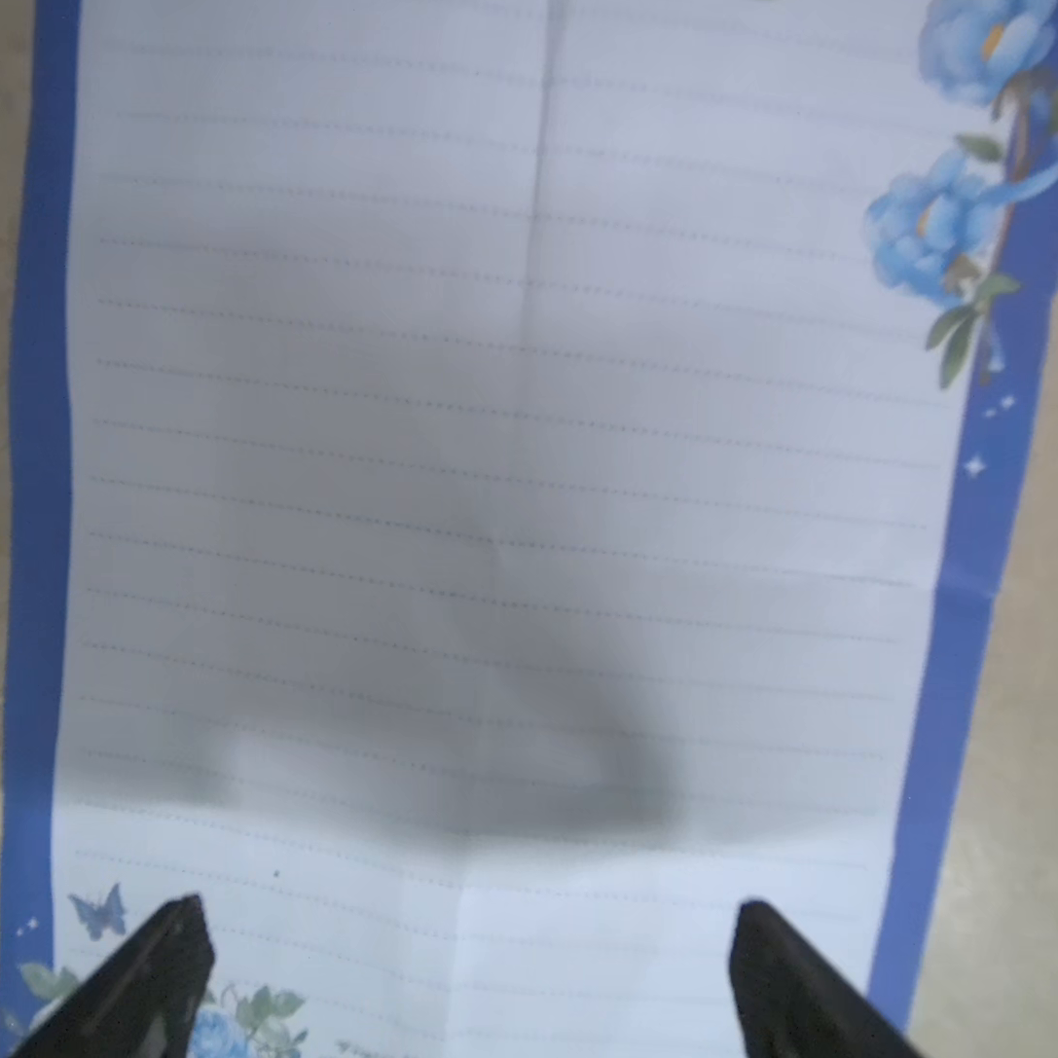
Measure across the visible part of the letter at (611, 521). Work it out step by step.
Actual size ≈ 17.1 cm
Opposite edges: (13, 506), (1009, 532)
Size in pixels = √((1009 - 13)² + (532 - 506)²) = 996 px
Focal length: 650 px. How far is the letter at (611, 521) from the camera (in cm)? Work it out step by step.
Distance from the camera = focal length · actual size / size in pixels = 650 · 17.1 / 996 = 11.2 cm
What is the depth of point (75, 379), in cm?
11.3
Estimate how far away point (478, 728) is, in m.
0.116
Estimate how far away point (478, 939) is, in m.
0.120
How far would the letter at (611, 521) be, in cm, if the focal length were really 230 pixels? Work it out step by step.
Distance from the camera = focal length · actual size / size in pixels = 230 · 17.1 / 996 = 3.9 cm
